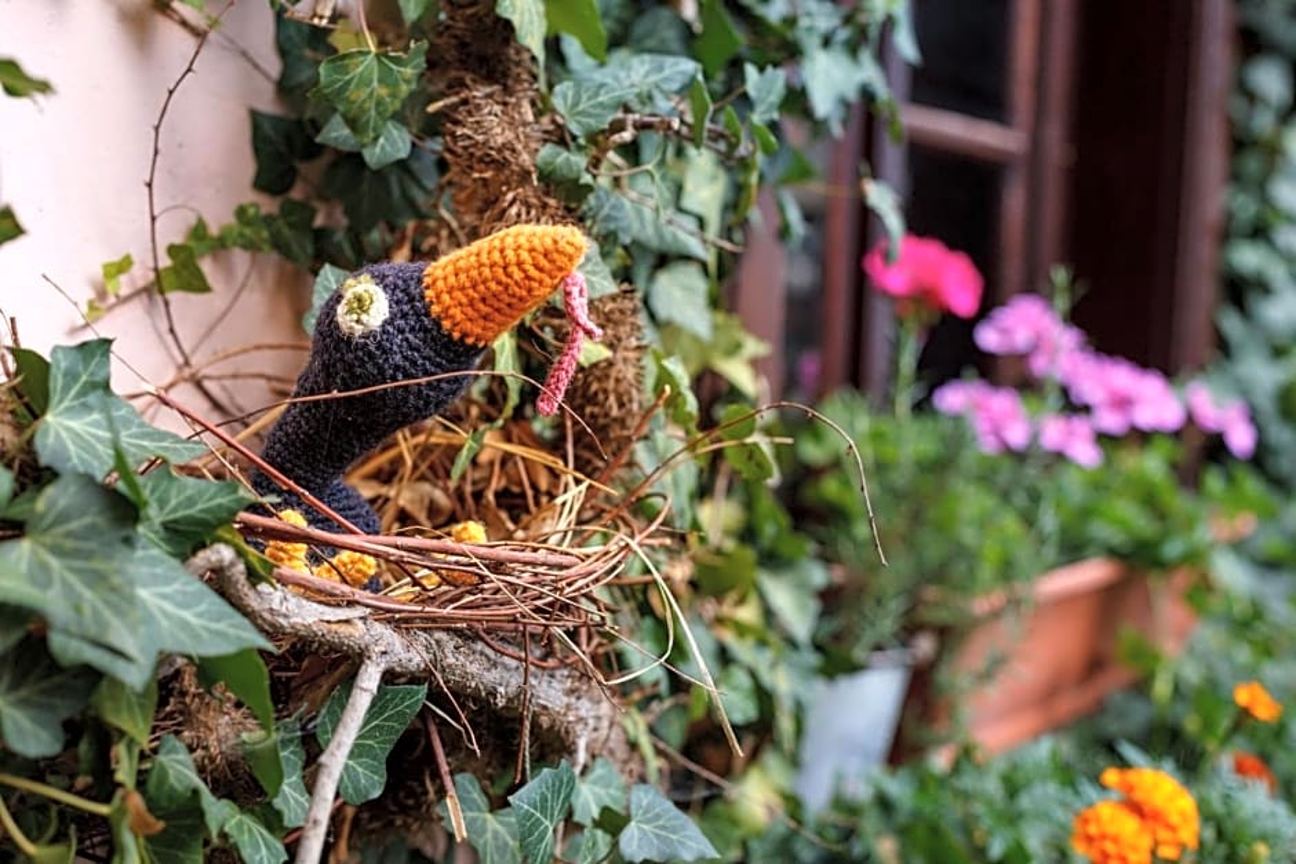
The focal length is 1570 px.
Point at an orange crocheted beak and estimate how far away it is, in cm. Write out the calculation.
Location: (499, 279)
Edge pixels: (433, 314), (583, 234)
Apparent size = sqrt((583 - 433)**2 + (314 - 234)**2) = 170 px
Real size ~ 6.8 cm
Distance from the camera = focal length * real size / apparent size = 1570 * 6.8 / 170 = 62.8 cm
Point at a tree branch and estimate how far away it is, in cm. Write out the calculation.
Location: (437, 660)
Edge pixels: (185, 565), (632, 751)
Apparent size = sqrt((632 - 185)**2 + (751 - 565)**2) = 484 px
Real size ~ 20.5 cm
Distance from the camera = focal length * real size / apparent size = 1570 * 20.5 / 484 = 66.5 cm
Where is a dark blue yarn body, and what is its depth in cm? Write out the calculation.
Location: (363, 415)
Edge pixels: (283, 509), (423, 266)
Apparent size = sqrt((423 - 283)**2 + (509 - 266)**2) = 280 px
Real size ~ 11.7 cm
Distance from the camera = focal length * real size / apparent size = 1570 * 11.7 / 280 = 65.6 cm
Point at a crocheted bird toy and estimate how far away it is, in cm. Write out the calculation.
Location: (412, 360)
Edge pixels: (258, 489), (572, 228)
Apparent size = sqrt((572 - 258)**2 + (489 - 228)**2) = 408 px
Real size ~ 16.7 cm
Distance from the camera = focal length * real size / apparent size = 1570 * 16.7 / 408 = 64.3 cm
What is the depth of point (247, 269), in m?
0.802
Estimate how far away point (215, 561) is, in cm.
59.2
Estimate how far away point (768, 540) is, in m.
1.000
